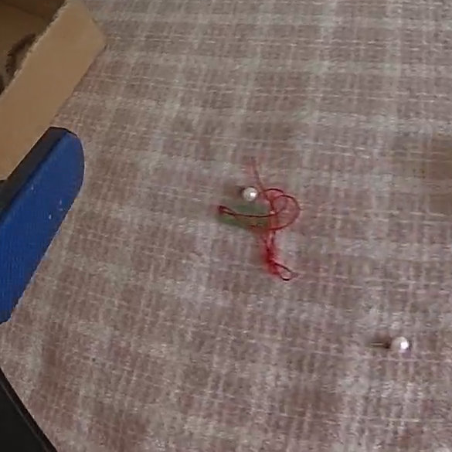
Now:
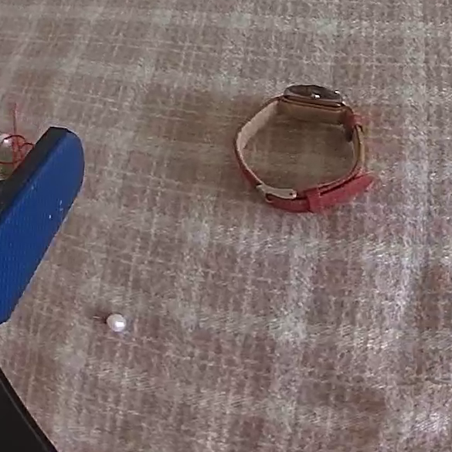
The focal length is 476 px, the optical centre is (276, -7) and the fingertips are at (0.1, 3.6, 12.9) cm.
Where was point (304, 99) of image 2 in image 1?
out of view
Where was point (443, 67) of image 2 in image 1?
out of view
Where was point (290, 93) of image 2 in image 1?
out of view
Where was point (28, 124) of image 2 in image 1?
[274, 177]
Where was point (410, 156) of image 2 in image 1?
out of view
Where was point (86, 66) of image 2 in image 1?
[327, 117]
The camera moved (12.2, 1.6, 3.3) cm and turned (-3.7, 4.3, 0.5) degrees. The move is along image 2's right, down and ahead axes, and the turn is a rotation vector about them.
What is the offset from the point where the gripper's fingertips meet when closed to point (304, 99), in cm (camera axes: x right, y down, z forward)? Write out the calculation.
Same point in image 1: out of view, so can't triangulate
Depth by eye ≈ 21.5 cm
Right of the camera = (x - centre x) * depth / focal length = (304 - 276) * 21.5 / 476 = 1.3 cm
Down from the camera = (y - centre y) * depth / focal length = (99 - (-7)) * 21.5 / 476 = 4.8 cm
From the fingertips = (right, down, depth) - fingertips = (1.3, 4.8, 21.5) - (0.1, 3.6, 12.9) = (1.2, 1.2, 8.6) cm
Would closing now pinch that exact spot? no
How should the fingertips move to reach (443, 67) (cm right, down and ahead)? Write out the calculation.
Same point in image 1: out of view, so can't triangulate
Depth by eye ≈ 23.6 cm
Right of the camera ≈ 8.7 cm
Down from the camera ≈ 3.9 cm
From the fingertips = (right, down, depth) - fingertips = (8.7, 3.9, 23.6) - (0.1, 3.6, 12.9) = (8.6, 0.3, 10.7) cm
Would closing now pinch that exact spot? no
